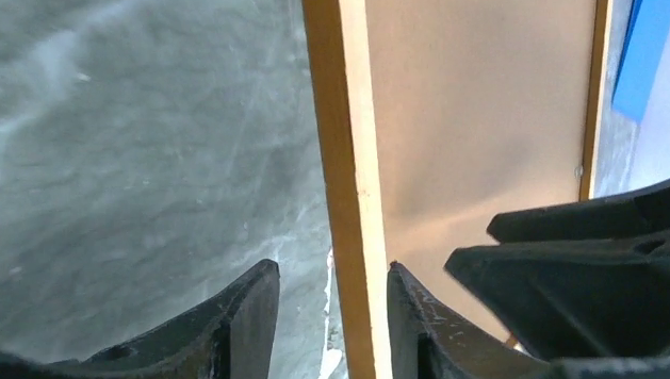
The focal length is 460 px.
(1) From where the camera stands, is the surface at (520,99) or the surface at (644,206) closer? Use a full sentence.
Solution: Of the surface at (520,99) and the surface at (644,206), the camera is closer to the surface at (644,206).
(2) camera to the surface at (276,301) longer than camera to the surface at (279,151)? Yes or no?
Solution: No.
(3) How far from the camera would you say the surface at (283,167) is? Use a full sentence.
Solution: The camera is separated from the surface at (283,167) by 0.191 metres.
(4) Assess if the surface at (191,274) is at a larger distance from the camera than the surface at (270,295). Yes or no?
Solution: Yes.
